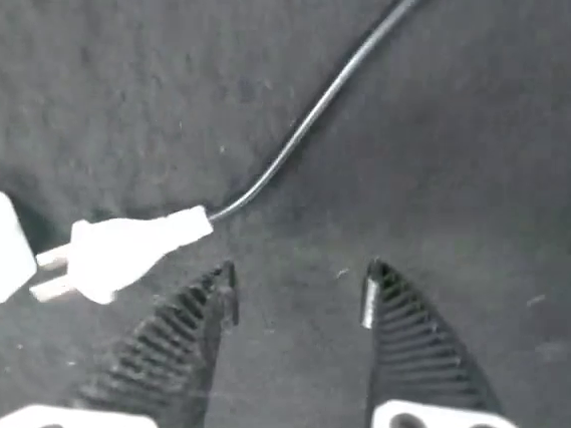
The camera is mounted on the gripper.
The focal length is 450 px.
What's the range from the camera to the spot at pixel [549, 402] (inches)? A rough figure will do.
Its depth is about 6 in.
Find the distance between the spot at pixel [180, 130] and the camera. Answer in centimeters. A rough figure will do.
I'd say 13 cm.
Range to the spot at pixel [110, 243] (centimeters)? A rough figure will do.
Looks like 14 cm.
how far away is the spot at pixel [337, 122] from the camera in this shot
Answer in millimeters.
The camera is 126 mm from the spot at pixel [337, 122].
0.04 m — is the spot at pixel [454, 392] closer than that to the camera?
no
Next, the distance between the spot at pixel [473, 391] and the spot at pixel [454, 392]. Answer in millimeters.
4 mm or so.
